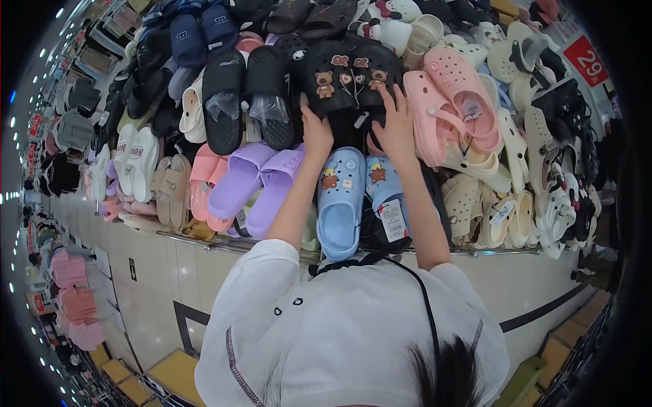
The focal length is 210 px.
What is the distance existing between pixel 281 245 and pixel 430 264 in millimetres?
260

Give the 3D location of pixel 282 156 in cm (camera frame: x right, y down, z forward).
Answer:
(-7.0, -10.7, 45.6)

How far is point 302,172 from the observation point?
0.38m

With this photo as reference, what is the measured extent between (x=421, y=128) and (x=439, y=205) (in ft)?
0.66

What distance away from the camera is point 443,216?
0.44 metres

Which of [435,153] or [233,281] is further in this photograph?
[435,153]

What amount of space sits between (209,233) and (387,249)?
0.61 metres

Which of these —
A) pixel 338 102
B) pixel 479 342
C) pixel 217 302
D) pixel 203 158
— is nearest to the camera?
pixel 479 342

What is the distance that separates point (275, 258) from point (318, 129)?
0.26 metres

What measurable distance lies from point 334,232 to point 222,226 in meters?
0.32

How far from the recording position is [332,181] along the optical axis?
422 mm

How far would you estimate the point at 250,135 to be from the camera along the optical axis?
49.7 centimetres

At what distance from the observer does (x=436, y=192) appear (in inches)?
17.27

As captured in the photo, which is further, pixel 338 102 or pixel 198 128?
pixel 198 128

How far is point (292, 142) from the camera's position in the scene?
488 millimetres

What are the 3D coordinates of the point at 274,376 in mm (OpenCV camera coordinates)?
(-36, 155, 139)

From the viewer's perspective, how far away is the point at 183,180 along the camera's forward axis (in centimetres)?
56.3

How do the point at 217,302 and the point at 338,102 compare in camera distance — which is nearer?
the point at 217,302

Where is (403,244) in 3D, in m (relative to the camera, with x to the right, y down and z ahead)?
(0.212, 0.094, 0.455)

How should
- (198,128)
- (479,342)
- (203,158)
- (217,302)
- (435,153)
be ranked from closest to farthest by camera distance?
(479,342)
(217,302)
(435,153)
(198,128)
(203,158)

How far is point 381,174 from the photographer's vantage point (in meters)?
0.43

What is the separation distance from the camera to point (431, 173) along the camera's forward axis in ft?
1.46

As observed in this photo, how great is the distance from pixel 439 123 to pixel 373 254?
356mm
